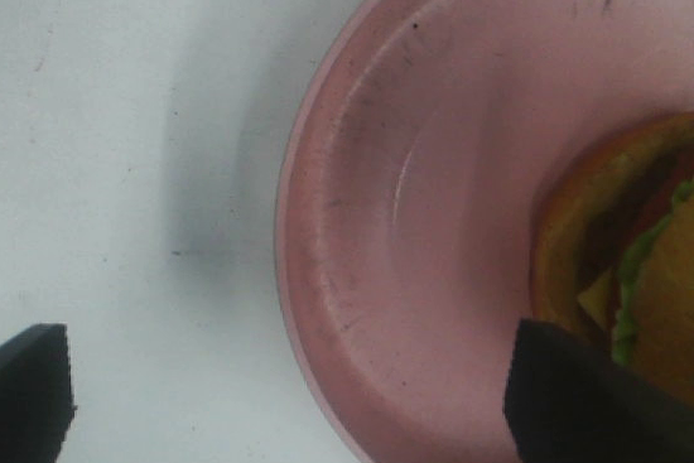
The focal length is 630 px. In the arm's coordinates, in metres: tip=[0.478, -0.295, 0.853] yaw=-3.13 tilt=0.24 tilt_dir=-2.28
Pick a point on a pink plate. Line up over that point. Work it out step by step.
Pink plate: pixel (519, 43)
Where the gripper would land: (238, 244)
Offset right in the picture ~ 0.095 m
Offset up in the picture ~ 0.069 m
Picture right, in the arm's axes = (cos(yaw), sin(yaw)) = (cos(-3.13), sin(-3.13)) = (-1.000, -0.012)
Picture up, in the arm's axes = (-sin(yaw), cos(yaw)) = (0.012, -1.000)
Move = offset right * picture right + offset up * picture up = 0.095 * (-1.000, -0.012) + 0.069 * (0.012, -1.000) = (-0.094, -0.070) m
New position = tip + move = (0.478, -0.295) + (-0.094, -0.070) = (0.384, -0.365) m
Distance to move = sqrt((-0.094)**2 + (-0.070)**2) = 0.117 m
Lined up before the move (within 0.02 m)? 0.117 >= 0.02, so no
